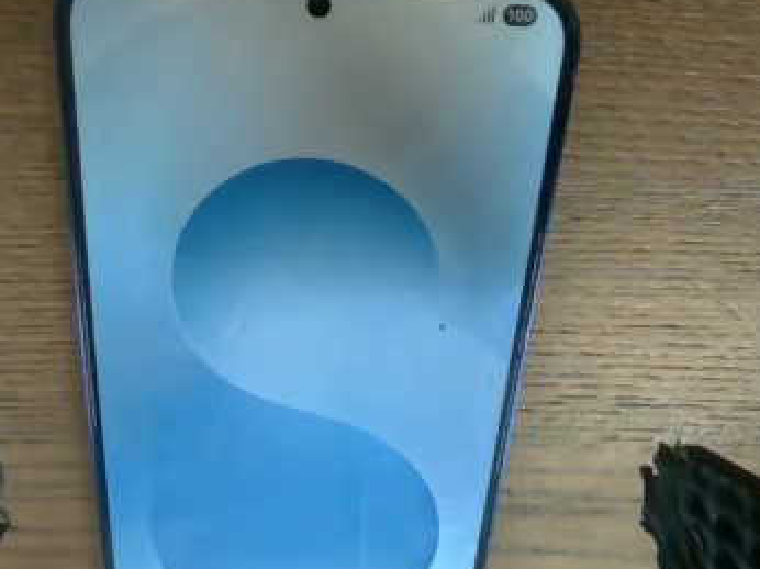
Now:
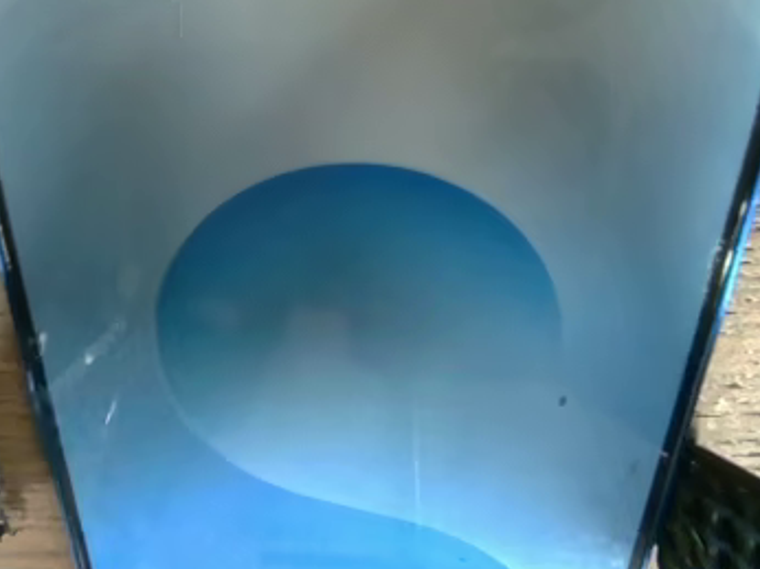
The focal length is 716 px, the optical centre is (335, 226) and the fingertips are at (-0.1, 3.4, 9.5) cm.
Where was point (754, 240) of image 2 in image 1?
[569, 225]
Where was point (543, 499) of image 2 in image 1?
[432, 404]
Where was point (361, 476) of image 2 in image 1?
[307, 385]
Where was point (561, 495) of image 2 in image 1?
[443, 401]
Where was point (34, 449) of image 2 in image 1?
[70, 370]
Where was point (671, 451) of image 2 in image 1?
[517, 365]
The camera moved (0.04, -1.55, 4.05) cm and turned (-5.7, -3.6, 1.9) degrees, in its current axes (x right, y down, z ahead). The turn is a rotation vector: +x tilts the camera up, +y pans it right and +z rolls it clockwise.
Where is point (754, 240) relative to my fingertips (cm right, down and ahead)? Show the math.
In image 1: (569, 225)
Lens distortion: small
Without the rotation = (569, 225) rotated by (5.7, 3.6, -1.9) degrees = (620, 144)
Disparity in x = 620 − 754 = -134 px
Pixels from centre = 620 − 335 = 285 px
Depth = (focal length × move right − pixels from centre × move ahead) / disparity = (716 × 0.04 − 285 × 4.05) / (-134) = (28.64 − 1154.25) / (-134) = -1125.61 / (-134) = 8.4 cm
Right of the camera = (x − centre x) × depth / focal length = (754 − 335) × 8.4 / 716 = 4.9 cm
Down from the camera = (y − centre y) × depth / focal length = (240 − 226) × 8.4 / 716 = 0.2 cm
Offset = (right, down, depth) − fingertips = (4.9, 0.2, 8.4) − (-0.1, 3.4, 9.5) = (5.0, -3.2, -1.1) cm
If I closed now, would that point be between the fingertips? no
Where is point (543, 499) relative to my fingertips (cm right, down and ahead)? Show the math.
In image 1: (432, 404)
Lens distortion: small
Without the rotation = (432, 404) rotated by (5.7, 3.6, -1.9) degrees = (481, 327)
Disparity in y = 327 − 499 = -172 px
Pixels from centre = 327 − 226 = 101 px
Depth = (focal length × move down − pixels from centre × move ahead) / disparity = (716 × (-1.55) − 101 × 4.05) / (-172) = (-1109.8 − 409.05) / (-172) = -1518.85 / (-172) = 8.8 cm
Right of the camera = (x − centre x) × depth / focal length = (543 − 335) × 8.8 / 716 = 2.6 cm
Down from the camera = (y − centre y) × depth / focal length = (499 − 226) × 8.8 / 716 = 3.4 cm
Offset = (right, down, depth) − fingertips = (2.6, 3.4, 8.8) − (-0.1, 3.4, 9.5) = (2.7, 0.0, -0.7) cm
If I closed now, would that point be between the fingertips? maybe
